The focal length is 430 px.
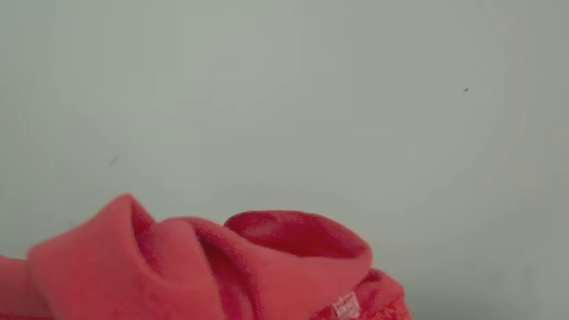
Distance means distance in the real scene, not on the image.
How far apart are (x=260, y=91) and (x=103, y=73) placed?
0.145m

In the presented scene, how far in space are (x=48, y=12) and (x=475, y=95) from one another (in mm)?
422

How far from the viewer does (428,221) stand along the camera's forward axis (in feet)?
1.861

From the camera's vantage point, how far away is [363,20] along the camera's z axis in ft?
1.421

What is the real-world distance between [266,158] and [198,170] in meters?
0.073

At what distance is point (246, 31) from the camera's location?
0.408 m

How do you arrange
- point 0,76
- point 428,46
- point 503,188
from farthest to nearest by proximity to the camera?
1. point 503,188
2. point 428,46
3. point 0,76

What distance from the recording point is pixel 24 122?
15.03 inches

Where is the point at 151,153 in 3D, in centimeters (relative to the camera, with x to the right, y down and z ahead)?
(-13.4, -0.7, 42.9)

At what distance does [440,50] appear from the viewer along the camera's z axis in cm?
46.8

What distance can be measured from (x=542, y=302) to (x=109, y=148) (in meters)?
0.711

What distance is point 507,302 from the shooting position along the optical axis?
68.9 centimetres

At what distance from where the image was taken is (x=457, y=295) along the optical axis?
653 mm

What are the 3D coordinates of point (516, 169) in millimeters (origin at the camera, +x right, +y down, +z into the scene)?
(283, 14, 562)

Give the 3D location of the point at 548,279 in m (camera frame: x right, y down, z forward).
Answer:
(0.415, 0.187, 0.685)

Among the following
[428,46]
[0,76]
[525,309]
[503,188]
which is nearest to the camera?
[0,76]

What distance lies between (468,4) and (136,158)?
350 mm

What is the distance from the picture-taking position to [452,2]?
0.450 meters

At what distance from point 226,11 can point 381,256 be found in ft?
1.181

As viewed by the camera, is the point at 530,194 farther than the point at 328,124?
Yes

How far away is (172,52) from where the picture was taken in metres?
0.397

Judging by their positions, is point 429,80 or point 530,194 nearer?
point 429,80

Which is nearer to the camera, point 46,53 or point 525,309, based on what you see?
point 46,53
